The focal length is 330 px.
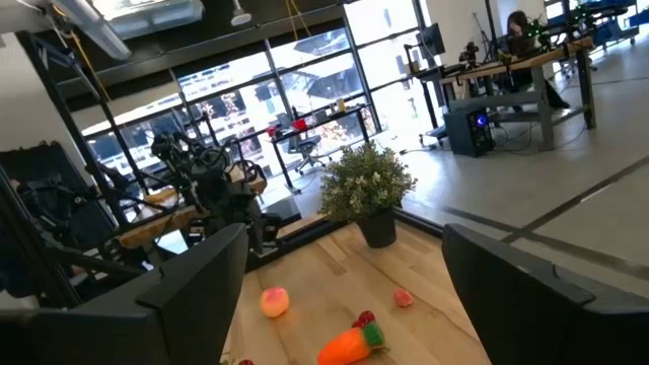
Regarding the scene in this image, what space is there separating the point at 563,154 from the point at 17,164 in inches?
192.45

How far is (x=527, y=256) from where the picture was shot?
8.1cm

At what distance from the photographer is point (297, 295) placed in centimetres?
62.6

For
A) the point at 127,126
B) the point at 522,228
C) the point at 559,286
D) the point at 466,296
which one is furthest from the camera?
the point at 127,126

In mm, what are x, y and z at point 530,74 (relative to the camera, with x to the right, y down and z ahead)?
(1798, -945, 2832)

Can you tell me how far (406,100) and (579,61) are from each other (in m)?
2.220

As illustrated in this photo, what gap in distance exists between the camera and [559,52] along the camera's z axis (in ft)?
8.403

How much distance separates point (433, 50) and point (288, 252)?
3410mm

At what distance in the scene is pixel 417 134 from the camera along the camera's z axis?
171.30 inches

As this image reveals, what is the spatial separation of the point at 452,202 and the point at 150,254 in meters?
2.024

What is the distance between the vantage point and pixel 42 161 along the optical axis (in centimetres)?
324.1

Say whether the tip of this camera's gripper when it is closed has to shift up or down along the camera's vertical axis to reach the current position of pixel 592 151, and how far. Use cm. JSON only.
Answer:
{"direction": "up", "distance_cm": 26.1}

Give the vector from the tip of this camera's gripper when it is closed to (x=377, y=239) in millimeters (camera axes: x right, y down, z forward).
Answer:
(100, 97, 566)

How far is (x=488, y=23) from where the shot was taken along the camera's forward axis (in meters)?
3.524

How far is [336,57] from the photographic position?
14.595 ft

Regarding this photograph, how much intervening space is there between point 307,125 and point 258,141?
678 millimetres

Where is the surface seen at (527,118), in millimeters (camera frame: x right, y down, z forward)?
(1803, -577, 2887)

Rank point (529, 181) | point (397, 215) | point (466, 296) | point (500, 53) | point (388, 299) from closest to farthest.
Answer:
point (466, 296)
point (388, 299)
point (397, 215)
point (529, 181)
point (500, 53)

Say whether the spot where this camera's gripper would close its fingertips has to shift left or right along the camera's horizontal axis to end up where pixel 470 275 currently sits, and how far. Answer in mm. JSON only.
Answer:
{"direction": "right", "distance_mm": 30}

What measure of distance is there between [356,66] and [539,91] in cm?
245.8

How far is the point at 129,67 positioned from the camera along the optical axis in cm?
363.4

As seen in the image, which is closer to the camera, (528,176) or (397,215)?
(397,215)

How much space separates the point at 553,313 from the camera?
65 mm

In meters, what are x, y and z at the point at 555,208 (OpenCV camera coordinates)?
(1.404, 0.152, 1.980)

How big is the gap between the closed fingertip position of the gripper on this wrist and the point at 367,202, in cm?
51.2

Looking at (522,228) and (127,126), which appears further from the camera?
(127,126)
